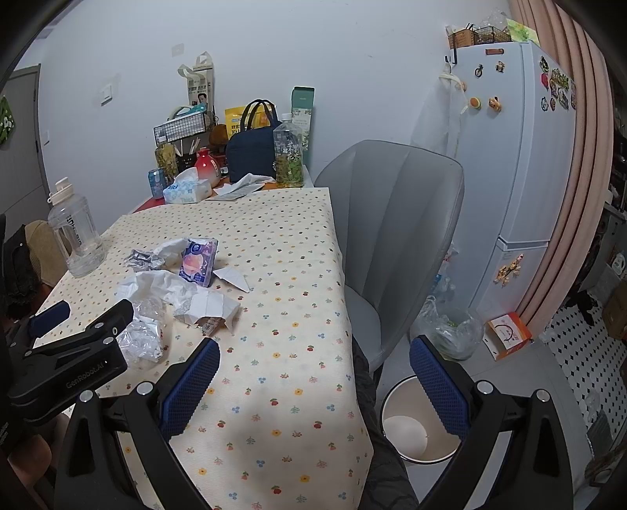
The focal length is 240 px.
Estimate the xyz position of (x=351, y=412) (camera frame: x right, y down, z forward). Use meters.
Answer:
(0.036, 0.136, 0.197)

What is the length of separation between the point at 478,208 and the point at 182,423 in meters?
1.17

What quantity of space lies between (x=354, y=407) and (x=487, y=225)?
1001mm

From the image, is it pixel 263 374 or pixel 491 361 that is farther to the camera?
pixel 491 361

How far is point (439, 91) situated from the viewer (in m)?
0.81

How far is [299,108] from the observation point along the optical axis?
0.85 m

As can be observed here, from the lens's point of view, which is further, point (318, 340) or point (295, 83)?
point (295, 83)

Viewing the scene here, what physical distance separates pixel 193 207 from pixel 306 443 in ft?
2.11

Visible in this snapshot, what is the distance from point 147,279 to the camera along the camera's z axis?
26.5cm

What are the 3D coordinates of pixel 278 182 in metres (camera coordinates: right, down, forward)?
(-0.106, -0.267, 0.705)

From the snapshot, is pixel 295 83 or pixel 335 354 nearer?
pixel 335 354

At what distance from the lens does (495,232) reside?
0.79 metres

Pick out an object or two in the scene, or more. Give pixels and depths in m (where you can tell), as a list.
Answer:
- fridge (529, 157)
- white trash bin (419, 428): 0.580 m
- grey chair (396, 235): 0.591 m

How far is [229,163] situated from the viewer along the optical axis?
72.4 cm

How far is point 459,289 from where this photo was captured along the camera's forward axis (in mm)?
1071

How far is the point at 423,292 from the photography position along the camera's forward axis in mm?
473

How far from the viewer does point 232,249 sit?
16.58 inches
